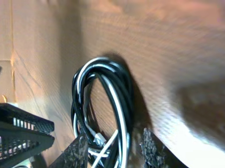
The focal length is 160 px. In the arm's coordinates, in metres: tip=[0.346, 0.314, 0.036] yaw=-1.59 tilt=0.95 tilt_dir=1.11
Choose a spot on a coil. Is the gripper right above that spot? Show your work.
Coil: at (122, 100)
Spot straight below the gripper: (155, 133)
Error right in the image ≈ -0.023 m
Error up in the image ≈ 0.023 m
Image right, in the arm's axes = (cos(yaw), sin(yaw)) = (cos(-1.59), sin(-1.59)) = (-0.019, -1.000)
Image up, in the arm's axes = (-sin(yaw), cos(yaw)) = (1.000, -0.019)
Move = error right × image right + error up × image up = -0.023 × (-0.019, -1.000) + 0.023 × (1.000, -0.019) = (0.023, 0.023) m
Goal = tip + move = (0.346, 0.314) + (0.023, 0.023) = (0.369, 0.337) m
Distance to move = √(0.023² + 0.023²) = 0.033 m
Lined up (within 0.02 m)? 0.033 ≥ 0.02, so no
